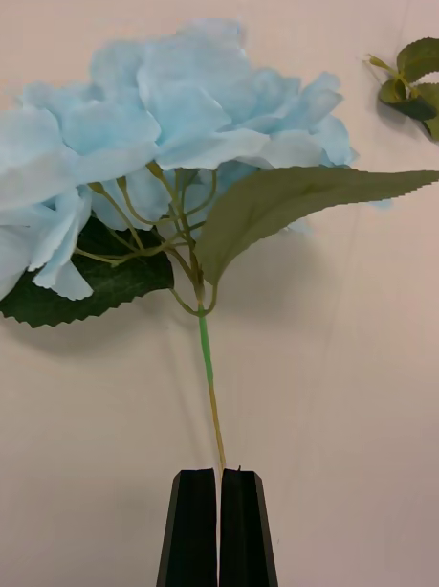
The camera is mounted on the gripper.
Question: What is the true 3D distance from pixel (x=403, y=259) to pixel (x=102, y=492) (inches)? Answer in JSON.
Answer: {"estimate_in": 10.0}

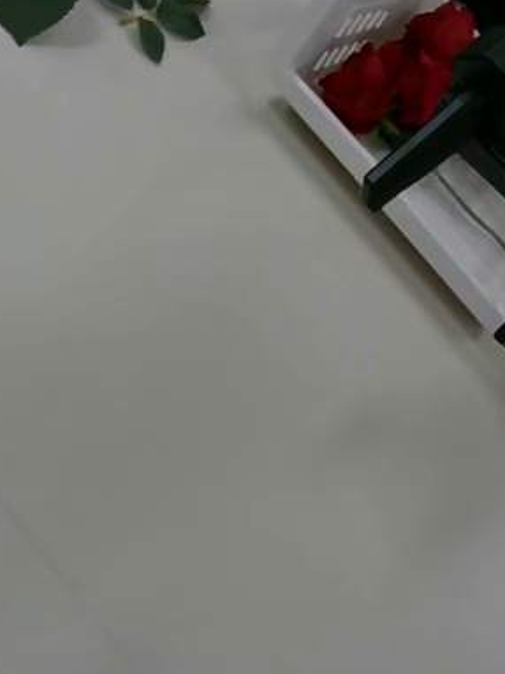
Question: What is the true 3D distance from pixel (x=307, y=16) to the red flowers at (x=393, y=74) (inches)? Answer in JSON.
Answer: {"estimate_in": 4.1}

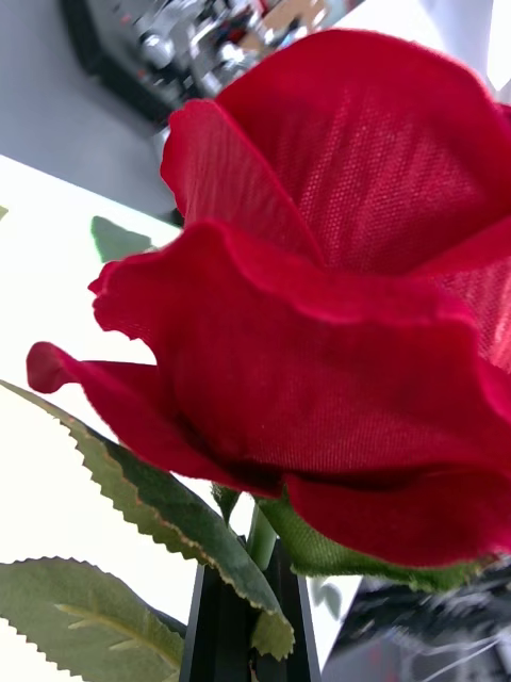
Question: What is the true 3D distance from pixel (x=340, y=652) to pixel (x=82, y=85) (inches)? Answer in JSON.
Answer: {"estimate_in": 106.8}

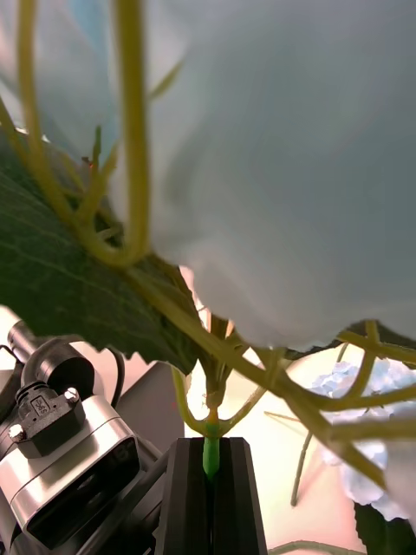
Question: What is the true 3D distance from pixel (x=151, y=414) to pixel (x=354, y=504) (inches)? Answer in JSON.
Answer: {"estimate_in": 94.3}

